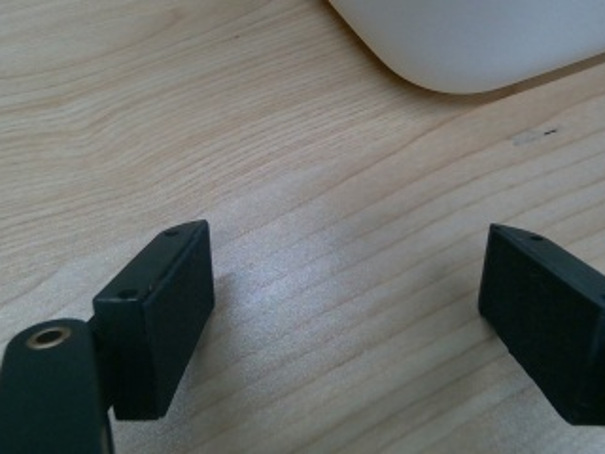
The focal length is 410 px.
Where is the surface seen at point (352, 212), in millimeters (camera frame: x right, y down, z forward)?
(15, -4, 120)

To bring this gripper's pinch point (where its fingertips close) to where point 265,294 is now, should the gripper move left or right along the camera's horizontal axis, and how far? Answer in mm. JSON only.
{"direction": "left", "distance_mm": 21}

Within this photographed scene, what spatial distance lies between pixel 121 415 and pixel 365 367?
0.182 feet

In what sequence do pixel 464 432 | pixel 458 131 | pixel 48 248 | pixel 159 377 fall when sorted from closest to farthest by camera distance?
pixel 159 377 < pixel 464 432 < pixel 48 248 < pixel 458 131

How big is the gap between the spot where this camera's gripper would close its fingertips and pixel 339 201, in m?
0.017

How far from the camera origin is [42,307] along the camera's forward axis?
106 mm

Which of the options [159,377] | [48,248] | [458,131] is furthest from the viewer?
[458,131]

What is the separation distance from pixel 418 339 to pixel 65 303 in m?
0.091

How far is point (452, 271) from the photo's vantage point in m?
0.111

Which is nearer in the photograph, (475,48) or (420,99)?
(475,48)

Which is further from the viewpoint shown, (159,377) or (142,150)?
(142,150)

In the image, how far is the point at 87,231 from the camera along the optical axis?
117mm

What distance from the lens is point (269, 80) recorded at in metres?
0.146

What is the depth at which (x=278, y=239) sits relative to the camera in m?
0.116

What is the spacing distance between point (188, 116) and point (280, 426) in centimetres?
9.9

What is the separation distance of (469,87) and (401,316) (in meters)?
0.077

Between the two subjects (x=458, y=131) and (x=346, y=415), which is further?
(x=458, y=131)

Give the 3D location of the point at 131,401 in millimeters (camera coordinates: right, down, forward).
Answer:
(-28, 29, 67)

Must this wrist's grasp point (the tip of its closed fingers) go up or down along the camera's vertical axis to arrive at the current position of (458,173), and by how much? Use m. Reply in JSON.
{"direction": "up", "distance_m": 0.024}

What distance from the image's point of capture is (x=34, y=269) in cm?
11.1

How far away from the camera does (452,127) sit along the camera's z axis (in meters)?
0.135

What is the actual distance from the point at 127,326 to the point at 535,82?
153mm

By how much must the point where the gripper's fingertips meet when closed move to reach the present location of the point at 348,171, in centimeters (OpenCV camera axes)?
(0.3, -2.5, 1.4)

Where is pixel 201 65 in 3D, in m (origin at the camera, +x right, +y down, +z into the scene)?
(-0.037, -0.059, 0.150)

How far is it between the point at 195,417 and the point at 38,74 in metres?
0.131

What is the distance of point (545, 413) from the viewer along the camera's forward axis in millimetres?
94

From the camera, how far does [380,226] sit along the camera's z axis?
0.118 meters
